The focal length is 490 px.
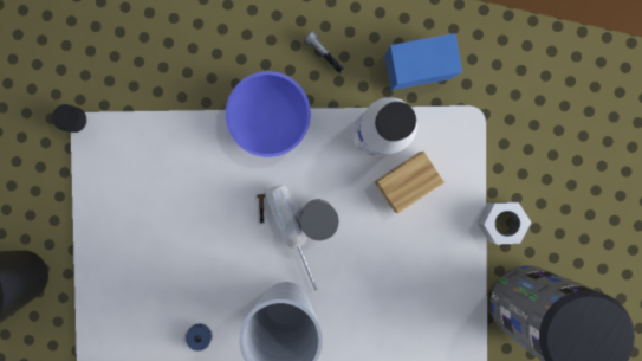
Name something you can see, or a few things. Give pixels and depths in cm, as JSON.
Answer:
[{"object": "bowl", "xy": [267, 114], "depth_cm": 47.8}, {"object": "bolt", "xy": [261, 206], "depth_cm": 47.7}, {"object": "cup", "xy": [281, 334], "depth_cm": 46.0}, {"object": "gear", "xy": [195, 341], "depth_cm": 47.4}, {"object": "cylinder", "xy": [319, 219], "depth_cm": 43.1}, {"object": "bottle", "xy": [386, 127], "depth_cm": 37.6}]

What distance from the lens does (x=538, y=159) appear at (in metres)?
0.49

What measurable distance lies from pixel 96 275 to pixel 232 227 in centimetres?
14.5

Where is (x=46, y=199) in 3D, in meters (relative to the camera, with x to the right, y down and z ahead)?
(-0.275, 0.019, 0.479)

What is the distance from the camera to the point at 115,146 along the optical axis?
478mm

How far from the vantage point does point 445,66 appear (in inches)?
17.91

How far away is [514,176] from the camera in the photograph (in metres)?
0.49

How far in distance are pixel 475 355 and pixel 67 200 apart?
437 millimetres

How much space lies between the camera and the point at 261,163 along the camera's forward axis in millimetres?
483

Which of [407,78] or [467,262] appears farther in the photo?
[467,262]

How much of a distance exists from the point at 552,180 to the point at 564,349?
176mm

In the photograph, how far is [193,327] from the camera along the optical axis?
1.558 feet

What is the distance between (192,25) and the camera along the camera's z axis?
1.578 ft

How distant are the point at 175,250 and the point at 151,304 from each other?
0.196 ft

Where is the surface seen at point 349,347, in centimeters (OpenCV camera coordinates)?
(2.8, 16.7, 48.8)

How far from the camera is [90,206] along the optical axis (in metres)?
0.48
